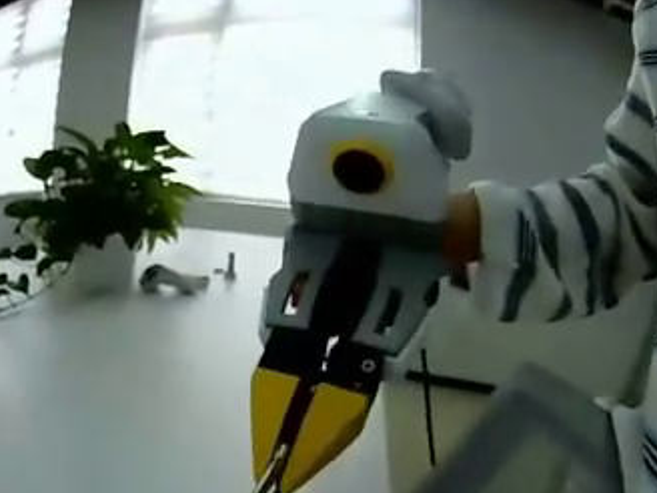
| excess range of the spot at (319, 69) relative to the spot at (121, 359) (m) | 1.91 |
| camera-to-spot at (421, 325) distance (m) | 0.18 |
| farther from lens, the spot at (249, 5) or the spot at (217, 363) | spot at (249, 5) |
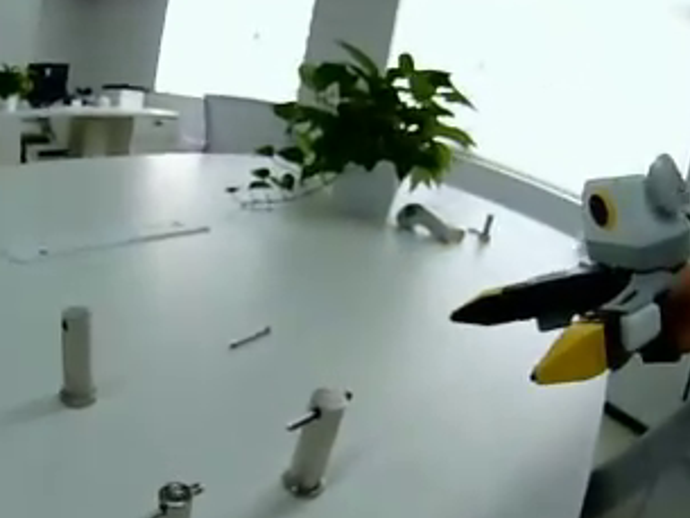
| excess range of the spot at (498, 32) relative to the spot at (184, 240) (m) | 1.77 |
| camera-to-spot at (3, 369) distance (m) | 0.27 |
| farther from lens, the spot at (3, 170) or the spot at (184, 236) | spot at (3, 170) |
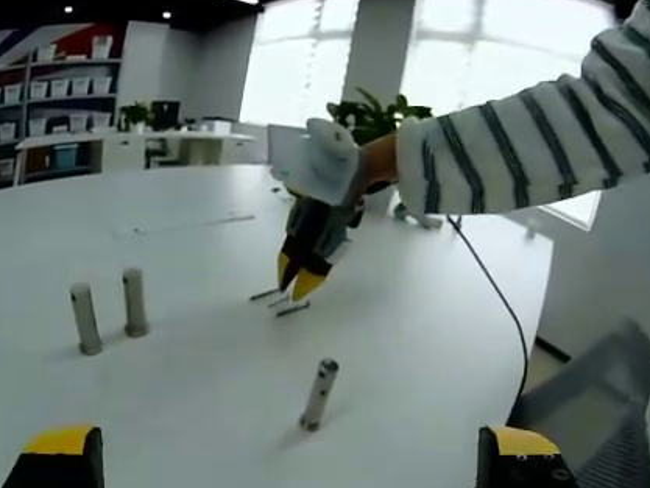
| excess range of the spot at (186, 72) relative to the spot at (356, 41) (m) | 2.03 |
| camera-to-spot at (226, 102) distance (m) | 4.37 |
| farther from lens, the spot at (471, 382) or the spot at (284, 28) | spot at (284, 28) |
